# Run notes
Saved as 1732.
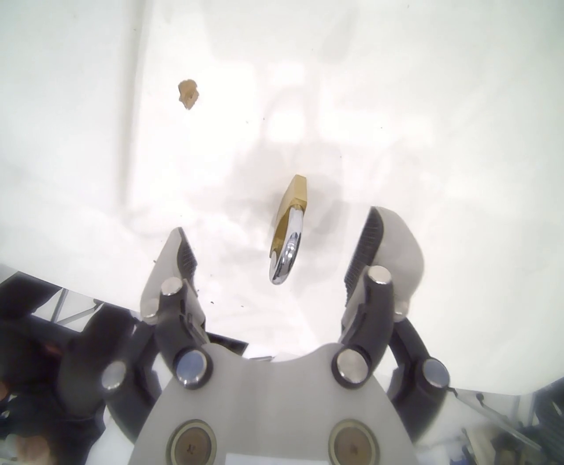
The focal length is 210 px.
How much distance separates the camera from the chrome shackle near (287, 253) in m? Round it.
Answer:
0.09 metres
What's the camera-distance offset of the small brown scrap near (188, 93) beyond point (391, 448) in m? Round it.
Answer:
0.07 metres
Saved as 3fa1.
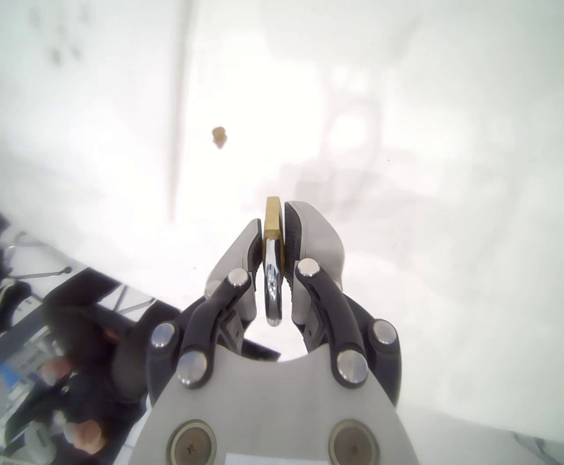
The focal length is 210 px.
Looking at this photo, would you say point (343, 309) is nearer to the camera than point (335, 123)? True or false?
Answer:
true
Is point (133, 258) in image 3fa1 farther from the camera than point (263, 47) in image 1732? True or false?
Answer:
true
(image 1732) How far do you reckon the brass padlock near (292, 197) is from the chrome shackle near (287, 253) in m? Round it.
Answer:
0.03 metres
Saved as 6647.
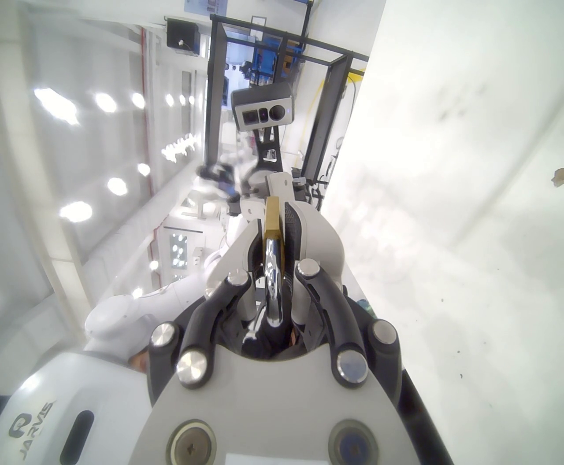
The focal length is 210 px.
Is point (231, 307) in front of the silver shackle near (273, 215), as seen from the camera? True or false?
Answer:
true
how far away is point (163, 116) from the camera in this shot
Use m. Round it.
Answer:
4.14 metres
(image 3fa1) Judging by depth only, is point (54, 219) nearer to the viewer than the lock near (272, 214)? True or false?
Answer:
false
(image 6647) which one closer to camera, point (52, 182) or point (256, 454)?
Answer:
point (256, 454)
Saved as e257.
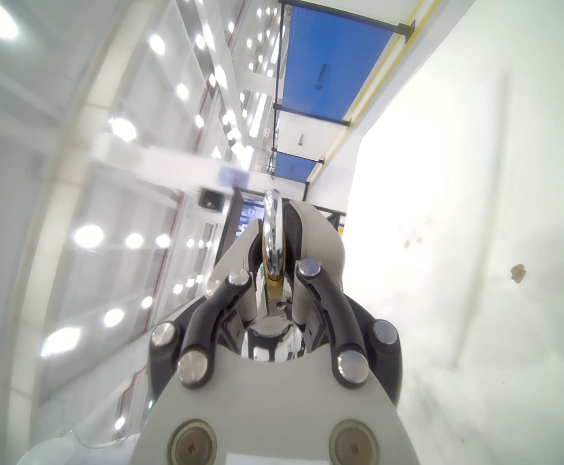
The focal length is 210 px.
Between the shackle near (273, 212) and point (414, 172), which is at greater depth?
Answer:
point (414, 172)
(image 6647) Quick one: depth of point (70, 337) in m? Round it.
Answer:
3.18 metres
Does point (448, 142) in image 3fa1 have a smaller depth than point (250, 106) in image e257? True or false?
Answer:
true
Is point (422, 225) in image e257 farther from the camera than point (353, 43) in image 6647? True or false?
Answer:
false
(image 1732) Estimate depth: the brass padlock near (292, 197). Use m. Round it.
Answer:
0.11 metres
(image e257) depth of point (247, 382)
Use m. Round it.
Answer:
0.06 metres
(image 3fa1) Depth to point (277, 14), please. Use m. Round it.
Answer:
0.10 metres
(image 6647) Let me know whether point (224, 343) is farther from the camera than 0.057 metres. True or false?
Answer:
true
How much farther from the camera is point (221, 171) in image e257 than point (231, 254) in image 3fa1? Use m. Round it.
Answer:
3.52 metres
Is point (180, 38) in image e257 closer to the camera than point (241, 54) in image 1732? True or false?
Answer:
false
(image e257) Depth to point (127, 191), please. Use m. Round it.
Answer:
2.99 metres
